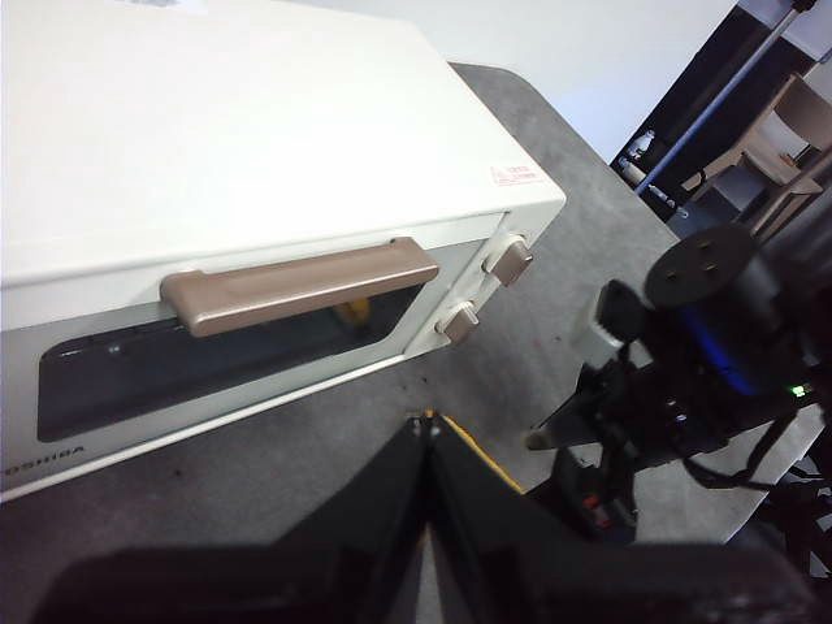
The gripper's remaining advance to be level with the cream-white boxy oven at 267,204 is 16.8 cm.
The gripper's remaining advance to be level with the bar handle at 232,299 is 12.3 cm.
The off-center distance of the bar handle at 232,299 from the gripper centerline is 8.0 cm left.
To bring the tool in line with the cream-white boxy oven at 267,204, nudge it left.
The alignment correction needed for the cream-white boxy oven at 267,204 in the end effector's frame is 7.4 cm left and 2.2 cm up.
